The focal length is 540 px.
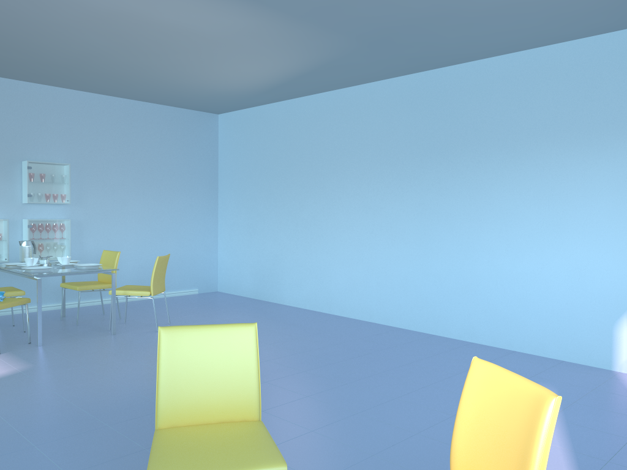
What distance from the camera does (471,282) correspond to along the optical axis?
15.5 feet

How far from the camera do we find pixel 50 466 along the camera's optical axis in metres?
2.33

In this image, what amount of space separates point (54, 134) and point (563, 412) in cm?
567

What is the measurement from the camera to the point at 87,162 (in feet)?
20.8

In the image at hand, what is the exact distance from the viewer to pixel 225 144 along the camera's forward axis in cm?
753

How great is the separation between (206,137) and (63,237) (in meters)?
2.39

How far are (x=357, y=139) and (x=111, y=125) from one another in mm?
3010

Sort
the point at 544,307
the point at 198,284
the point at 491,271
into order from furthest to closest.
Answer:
the point at 198,284
the point at 491,271
the point at 544,307

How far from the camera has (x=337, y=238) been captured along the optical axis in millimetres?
5928

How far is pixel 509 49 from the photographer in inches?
180

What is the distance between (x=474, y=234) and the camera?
4.70m

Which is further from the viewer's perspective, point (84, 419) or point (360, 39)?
point (360, 39)

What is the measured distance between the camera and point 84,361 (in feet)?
13.1

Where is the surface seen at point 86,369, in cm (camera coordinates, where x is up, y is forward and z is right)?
(-94, 379, -159)

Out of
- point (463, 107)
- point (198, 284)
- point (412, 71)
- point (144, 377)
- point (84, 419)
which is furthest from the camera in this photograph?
point (198, 284)

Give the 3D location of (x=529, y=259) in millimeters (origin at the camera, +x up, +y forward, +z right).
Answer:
(-198, 4340, 1730)

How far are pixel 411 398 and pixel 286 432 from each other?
0.89 metres

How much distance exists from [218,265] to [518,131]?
180 inches

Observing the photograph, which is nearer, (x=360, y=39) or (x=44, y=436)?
(x=44, y=436)

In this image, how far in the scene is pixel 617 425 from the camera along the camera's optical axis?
2855 mm

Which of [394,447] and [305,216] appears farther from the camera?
[305,216]

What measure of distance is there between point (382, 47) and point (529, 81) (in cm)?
125

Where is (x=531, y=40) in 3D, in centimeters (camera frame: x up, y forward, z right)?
(155, 433, 174)
